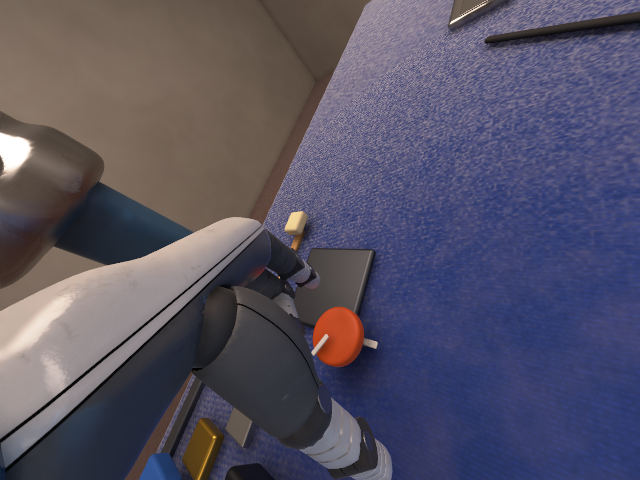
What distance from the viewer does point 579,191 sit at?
0.815ft

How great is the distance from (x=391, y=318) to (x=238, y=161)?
2.402m

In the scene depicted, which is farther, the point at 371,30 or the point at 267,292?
the point at 371,30

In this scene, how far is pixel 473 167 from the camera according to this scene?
1.098ft

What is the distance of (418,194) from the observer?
36.9 centimetres

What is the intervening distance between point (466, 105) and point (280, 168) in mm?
2299

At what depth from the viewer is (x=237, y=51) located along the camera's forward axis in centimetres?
238.3

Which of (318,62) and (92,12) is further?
(318,62)

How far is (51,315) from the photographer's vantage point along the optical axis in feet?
0.198

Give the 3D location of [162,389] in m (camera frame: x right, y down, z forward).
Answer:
(-0.046, 0.043, 0.072)

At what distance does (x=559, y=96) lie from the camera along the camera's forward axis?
30.9 cm

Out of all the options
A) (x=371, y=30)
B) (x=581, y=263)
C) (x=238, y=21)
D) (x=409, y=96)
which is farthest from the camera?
(x=238, y=21)

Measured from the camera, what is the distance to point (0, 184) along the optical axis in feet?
1.818

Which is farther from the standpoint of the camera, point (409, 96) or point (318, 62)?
point (318, 62)

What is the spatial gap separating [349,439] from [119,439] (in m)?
0.107

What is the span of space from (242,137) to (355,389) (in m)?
2.548

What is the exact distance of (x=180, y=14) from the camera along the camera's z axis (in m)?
2.019

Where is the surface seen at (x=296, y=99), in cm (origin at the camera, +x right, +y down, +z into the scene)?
(-27.6, -165.1, 292.8)

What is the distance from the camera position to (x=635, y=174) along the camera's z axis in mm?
228

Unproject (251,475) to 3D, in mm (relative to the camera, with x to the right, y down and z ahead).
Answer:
(-77, 265, 281)

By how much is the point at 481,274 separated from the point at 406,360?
12.3 centimetres

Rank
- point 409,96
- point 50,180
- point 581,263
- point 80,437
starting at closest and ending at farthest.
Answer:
point 80,437 < point 581,263 < point 409,96 < point 50,180

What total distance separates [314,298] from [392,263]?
5.03 inches
